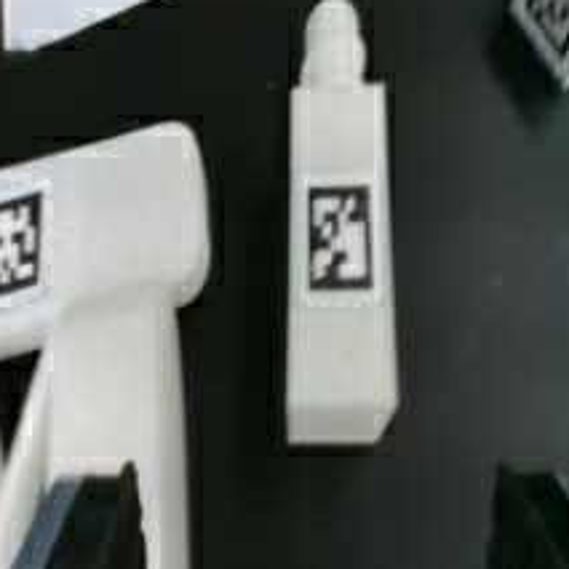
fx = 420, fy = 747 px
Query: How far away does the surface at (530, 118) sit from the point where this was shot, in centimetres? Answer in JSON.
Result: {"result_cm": 16.7}
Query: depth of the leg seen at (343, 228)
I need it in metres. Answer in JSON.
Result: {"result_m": 0.127}
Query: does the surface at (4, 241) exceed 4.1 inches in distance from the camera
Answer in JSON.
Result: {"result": true}
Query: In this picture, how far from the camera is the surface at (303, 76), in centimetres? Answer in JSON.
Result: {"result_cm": 15.2}
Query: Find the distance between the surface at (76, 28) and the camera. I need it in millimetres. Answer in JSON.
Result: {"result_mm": 185}
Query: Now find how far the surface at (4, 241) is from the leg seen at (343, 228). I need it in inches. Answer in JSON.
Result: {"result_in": 4.4}
